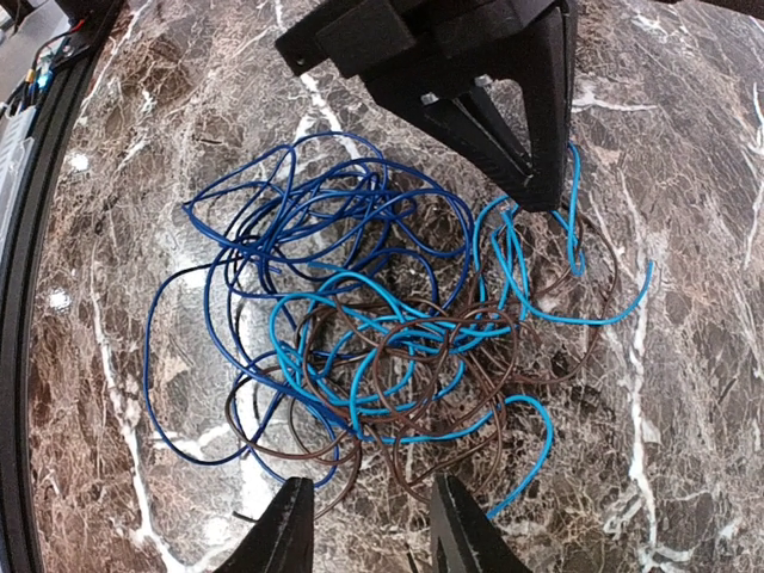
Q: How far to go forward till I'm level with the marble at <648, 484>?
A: 2.2 cm.
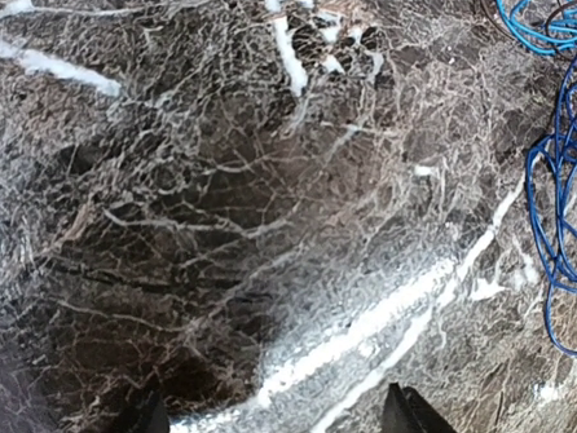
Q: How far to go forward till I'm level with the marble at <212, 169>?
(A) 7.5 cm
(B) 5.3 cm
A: (B)
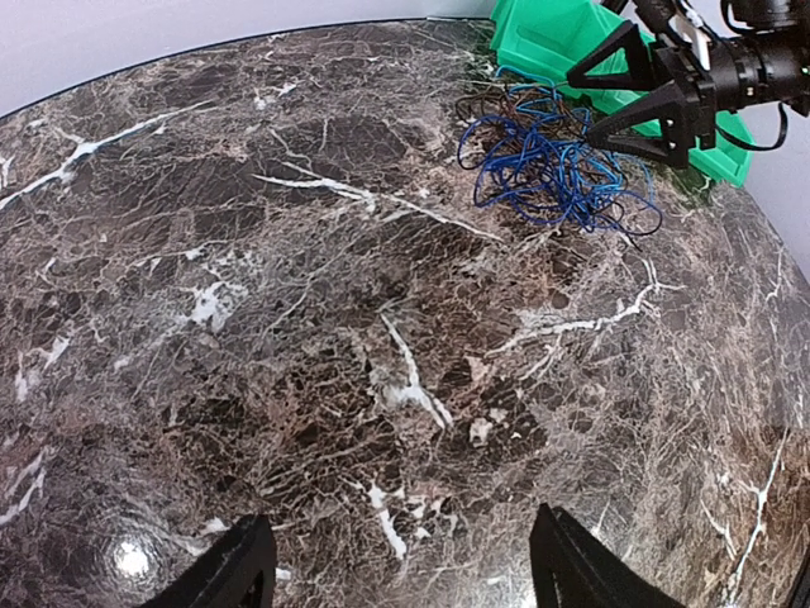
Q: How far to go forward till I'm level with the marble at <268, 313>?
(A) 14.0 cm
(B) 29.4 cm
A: (A)
